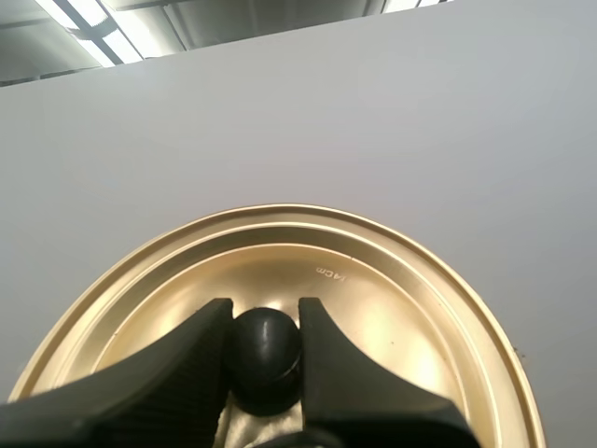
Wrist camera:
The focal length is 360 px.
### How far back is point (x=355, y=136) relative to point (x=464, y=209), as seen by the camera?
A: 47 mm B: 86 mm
A

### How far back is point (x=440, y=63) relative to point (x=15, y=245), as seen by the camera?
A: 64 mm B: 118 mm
A

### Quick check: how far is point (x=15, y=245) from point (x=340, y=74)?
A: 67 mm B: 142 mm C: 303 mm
C

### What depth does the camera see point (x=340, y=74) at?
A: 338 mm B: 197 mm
A

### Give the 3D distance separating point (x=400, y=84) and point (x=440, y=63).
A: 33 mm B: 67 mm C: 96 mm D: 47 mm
D

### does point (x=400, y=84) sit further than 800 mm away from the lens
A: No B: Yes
A

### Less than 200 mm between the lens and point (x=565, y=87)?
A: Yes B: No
B

